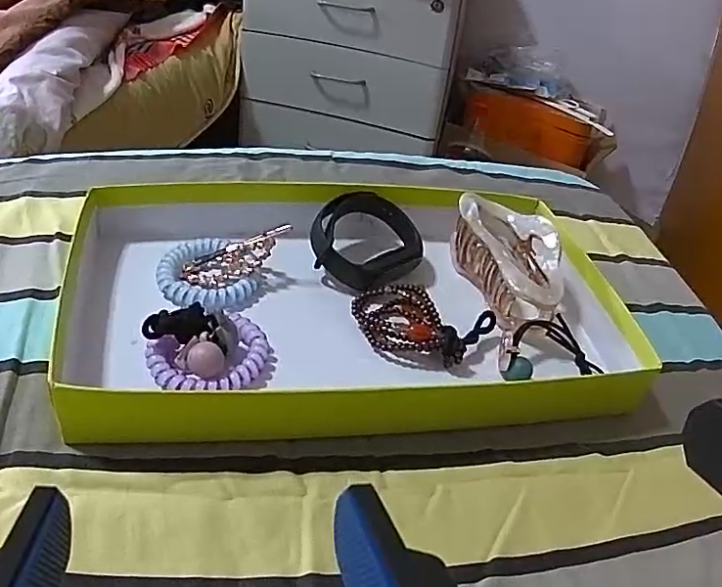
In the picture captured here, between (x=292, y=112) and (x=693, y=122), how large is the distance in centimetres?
102.3

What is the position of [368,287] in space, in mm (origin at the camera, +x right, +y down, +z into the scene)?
(4, -3, 310)

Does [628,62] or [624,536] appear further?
[628,62]

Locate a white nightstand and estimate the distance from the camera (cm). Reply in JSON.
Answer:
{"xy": [351, 43], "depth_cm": 101.1}

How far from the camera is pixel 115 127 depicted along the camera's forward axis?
818mm

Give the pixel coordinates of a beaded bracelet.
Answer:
[402, 325]

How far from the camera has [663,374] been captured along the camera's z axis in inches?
12.66

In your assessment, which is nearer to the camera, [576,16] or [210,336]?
[210,336]

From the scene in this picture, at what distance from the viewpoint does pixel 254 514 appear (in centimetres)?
20.7

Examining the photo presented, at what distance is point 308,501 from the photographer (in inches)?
8.51

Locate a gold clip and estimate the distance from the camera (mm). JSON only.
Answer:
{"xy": [216, 268], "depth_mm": 299}

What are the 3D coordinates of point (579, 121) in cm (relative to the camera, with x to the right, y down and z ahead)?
(49.3, -37.0, 122.5)

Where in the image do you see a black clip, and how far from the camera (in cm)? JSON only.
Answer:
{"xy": [183, 325], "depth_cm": 24.4}

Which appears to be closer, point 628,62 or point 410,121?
point 410,121

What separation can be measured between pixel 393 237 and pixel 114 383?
0.192m

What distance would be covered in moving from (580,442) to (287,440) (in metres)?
0.140

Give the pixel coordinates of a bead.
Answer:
(518,367)

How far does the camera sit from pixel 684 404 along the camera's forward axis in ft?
1.001

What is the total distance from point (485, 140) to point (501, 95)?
106 millimetres

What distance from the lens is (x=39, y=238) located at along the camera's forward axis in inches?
12.11

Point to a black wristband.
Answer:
(368, 239)

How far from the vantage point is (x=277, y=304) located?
0.970ft

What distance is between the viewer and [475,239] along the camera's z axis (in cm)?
32.6
